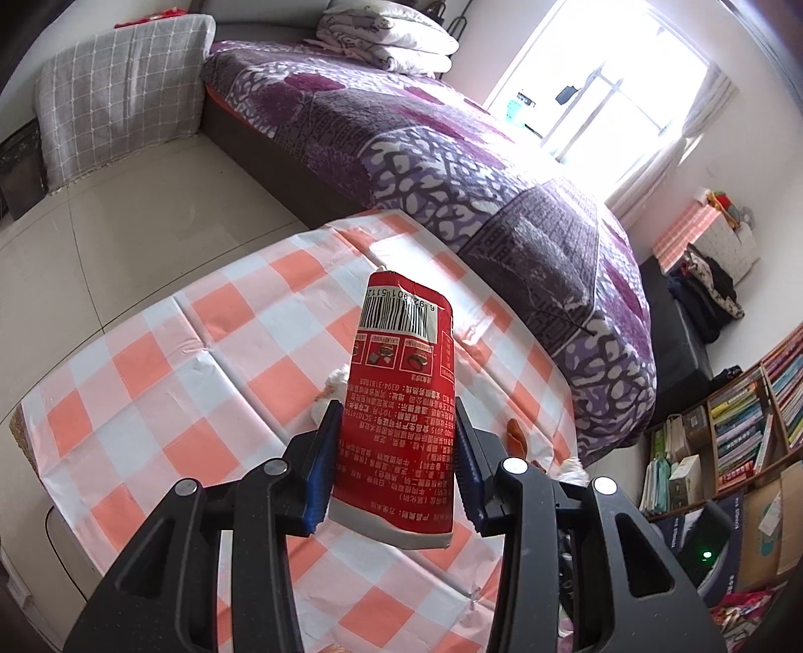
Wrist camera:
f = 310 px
Is it the red paper cup or the checked tablecloth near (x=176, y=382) that's farther from the camera?
A. the red paper cup B. the checked tablecloth
B. the checked tablecloth
Judging by the image, how wide do you think the red paper cup is?
A. 39 millimetres B. 12 millimetres C. 26 millimetres D. 17 millimetres
A. 39 millimetres
